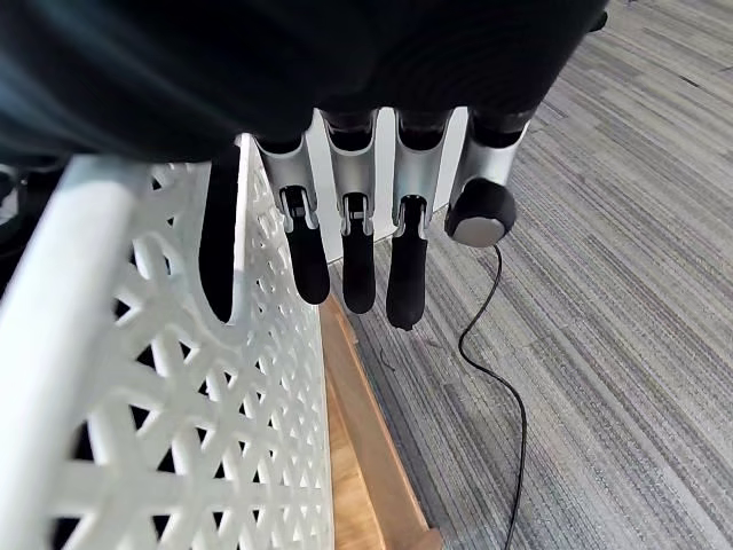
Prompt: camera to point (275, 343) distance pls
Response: 15.4 cm.

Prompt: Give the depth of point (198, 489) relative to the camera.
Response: 7.2 cm.

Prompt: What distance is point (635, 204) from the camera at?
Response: 72.8 cm.

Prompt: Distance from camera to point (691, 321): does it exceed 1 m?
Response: No.

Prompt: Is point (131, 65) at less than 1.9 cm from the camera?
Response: No.

